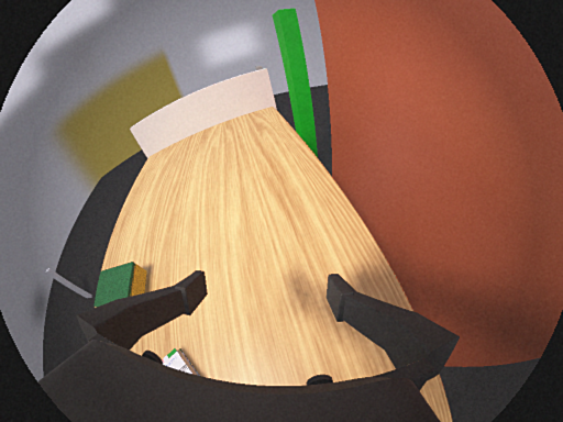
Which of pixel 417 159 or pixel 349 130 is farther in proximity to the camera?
pixel 349 130

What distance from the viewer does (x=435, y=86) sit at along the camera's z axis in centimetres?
19.7

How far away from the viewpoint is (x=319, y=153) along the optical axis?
177.8 cm

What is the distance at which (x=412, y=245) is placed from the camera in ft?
1.440

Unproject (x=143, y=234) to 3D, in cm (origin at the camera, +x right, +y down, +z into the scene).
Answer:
(-28.0, 4.8, 30.2)

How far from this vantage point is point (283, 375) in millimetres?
133

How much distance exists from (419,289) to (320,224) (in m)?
0.478

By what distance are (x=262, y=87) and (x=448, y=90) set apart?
0.556m

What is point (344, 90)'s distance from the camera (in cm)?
50.9

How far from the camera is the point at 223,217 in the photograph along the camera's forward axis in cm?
28.7

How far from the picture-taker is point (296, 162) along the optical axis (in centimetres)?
34.3

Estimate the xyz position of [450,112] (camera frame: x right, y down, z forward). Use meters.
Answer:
(0.298, -0.174, 0.196)

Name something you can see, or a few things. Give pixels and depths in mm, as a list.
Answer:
- sponge (120,282): 193 mm

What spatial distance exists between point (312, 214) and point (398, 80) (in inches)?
14.33

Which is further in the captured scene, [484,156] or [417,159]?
[417,159]

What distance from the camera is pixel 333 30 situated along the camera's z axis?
367mm

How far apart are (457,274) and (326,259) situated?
36.3cm

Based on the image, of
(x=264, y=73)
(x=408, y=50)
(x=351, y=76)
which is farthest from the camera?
(x=264, y=73)
